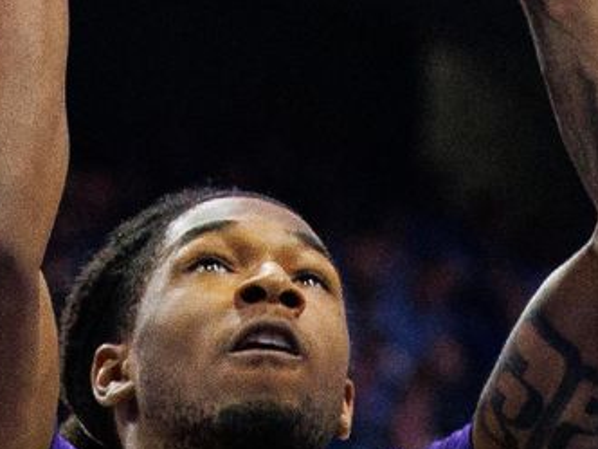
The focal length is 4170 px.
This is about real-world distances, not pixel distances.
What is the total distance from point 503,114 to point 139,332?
17845 millimetres

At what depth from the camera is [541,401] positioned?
4.28 metres

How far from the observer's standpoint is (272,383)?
4.33 meters

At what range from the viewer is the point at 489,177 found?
22415mm

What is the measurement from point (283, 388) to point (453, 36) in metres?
17.2

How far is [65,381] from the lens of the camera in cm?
522

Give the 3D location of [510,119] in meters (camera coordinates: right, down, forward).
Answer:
(1.14, -0.56, 22.51)

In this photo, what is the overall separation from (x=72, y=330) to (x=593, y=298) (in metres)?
1.27

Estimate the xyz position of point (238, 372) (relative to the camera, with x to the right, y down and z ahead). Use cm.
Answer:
(-6, 15, 436)

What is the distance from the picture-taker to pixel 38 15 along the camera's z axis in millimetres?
3698

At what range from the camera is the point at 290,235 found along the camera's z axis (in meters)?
4.65

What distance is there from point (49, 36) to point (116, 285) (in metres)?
1.52

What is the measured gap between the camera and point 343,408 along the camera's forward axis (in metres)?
4.58

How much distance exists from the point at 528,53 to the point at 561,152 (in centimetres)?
129

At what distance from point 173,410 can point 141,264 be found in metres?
0.60

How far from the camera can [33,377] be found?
146 inches

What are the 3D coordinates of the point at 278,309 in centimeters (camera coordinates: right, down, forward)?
(-2, 9, 442)

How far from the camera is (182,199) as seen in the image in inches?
210
